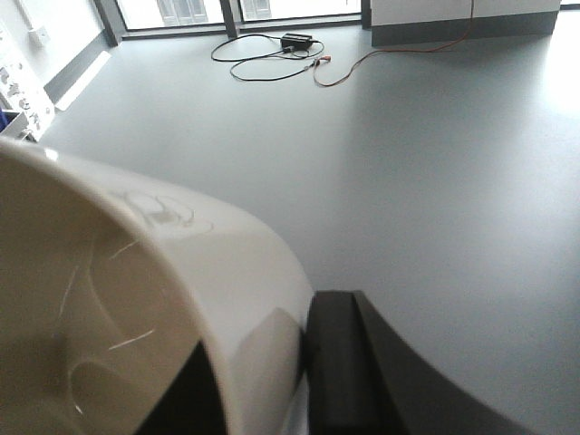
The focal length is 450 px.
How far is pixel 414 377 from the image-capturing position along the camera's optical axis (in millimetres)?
82

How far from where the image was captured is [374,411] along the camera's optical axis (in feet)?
0.273

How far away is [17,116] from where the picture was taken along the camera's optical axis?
190.6cm

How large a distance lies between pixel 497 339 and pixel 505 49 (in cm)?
150.3

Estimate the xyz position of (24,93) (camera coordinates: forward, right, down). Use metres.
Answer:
(2.110, -1.250, -0.506)

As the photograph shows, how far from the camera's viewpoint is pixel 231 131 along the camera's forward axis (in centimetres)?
197.3

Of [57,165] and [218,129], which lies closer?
[57,165]

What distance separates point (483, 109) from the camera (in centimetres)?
178.9

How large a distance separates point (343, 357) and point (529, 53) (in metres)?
2.316

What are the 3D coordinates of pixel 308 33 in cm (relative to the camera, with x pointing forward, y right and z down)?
(255.5, 10.3, -95.6)

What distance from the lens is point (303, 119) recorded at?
1950 mm

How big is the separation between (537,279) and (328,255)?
578mm

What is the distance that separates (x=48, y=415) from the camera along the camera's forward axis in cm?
17.6

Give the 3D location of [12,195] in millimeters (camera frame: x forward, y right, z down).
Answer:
(154, -96, -2)

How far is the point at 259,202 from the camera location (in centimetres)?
161.3

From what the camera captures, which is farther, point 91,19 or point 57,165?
point 91,19

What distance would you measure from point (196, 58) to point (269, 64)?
48.3 centimetres

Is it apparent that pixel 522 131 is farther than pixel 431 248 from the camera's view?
Yes

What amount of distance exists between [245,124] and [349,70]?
0.605 metres

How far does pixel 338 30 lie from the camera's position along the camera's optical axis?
252.0 cm

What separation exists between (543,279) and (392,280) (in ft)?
1.293

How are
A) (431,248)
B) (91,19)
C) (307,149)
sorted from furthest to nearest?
(91,19) > (307,149) > (431,248)

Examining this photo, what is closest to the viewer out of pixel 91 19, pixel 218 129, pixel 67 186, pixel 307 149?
pixel 67 186
